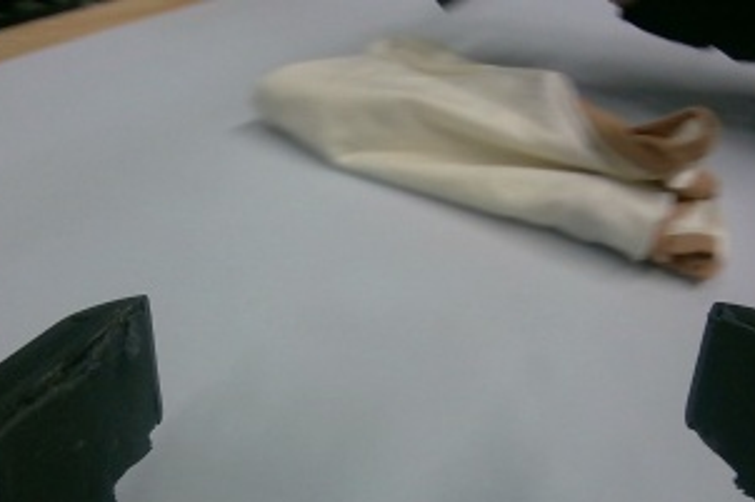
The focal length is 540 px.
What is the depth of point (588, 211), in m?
0.237
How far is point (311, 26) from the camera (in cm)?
40.4
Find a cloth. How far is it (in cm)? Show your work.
Pixel: (493, 151)
Edges: (292, 65), (714, 199)
Size in pixels = sqrt((714 - 292)**2 + (199 - 65)**2) = 443 px
Real size ~ 22.6 cm
Depth = focal length * real size / size in pixels = 540 * 22.6 / 443 = 27.5 cm
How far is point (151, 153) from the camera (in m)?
0.273
